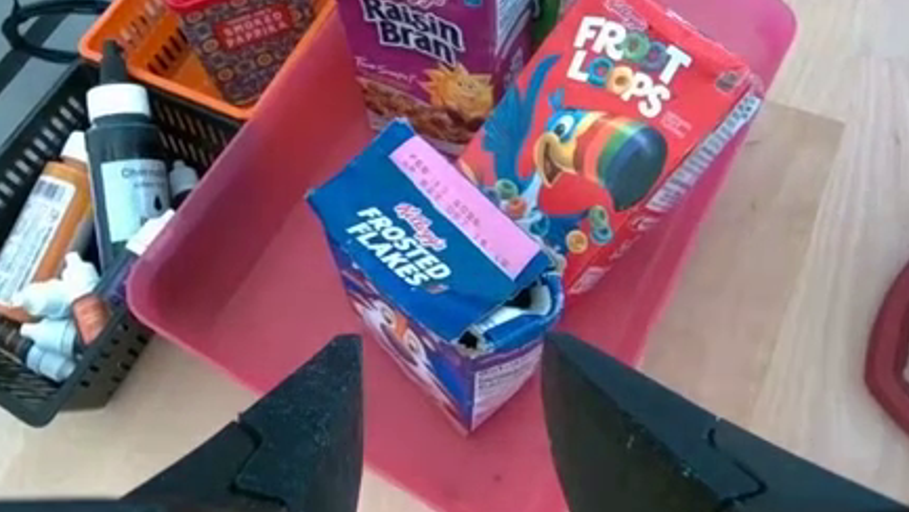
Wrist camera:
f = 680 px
are your jaws left of the red carton seen at (614, 120)?
(A) No
(B) Yes
-> B
Is the red carton seen at (614, 120) positioned on the right or on the left of the blue carton seen at (431, 273), as seen in the image?
(A) right
(B) left
-> A
Picture the gripper moving 0.2 metres forward the way it points: would its fingertips end up short of the blue carton seen at (431, 273)?
(A) Yes
(B) No
-> B
